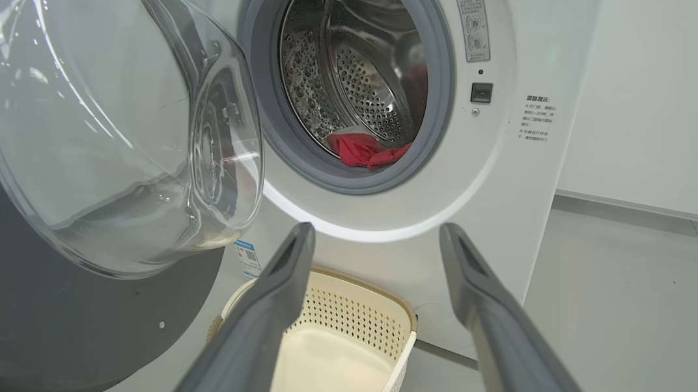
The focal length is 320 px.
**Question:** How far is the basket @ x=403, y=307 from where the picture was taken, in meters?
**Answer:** Close to 0.460m.

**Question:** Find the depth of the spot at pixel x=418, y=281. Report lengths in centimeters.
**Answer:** It's roughly 46.2cm from the lens.

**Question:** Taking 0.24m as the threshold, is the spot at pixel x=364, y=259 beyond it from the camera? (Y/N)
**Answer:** Y

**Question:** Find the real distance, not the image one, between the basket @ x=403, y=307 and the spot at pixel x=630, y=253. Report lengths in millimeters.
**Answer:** 628mm

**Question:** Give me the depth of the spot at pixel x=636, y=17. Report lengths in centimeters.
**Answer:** The spot at pixel x=636, y=17 sits about 59.6cm away.

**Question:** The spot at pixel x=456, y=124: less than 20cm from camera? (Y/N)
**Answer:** N

